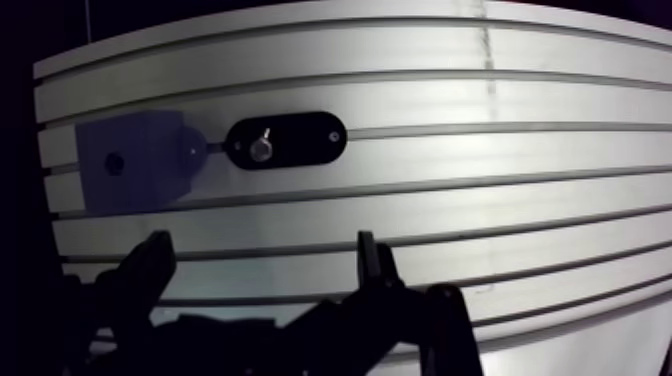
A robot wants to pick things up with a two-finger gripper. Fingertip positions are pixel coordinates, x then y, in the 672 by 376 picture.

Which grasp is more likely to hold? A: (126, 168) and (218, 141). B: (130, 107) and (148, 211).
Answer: B

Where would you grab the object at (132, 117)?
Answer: [[137, 106], [150, 211]]

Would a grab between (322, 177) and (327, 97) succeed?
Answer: Yes

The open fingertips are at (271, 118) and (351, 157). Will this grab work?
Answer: No

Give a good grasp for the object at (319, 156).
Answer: [[296, 99], [315, 176]]

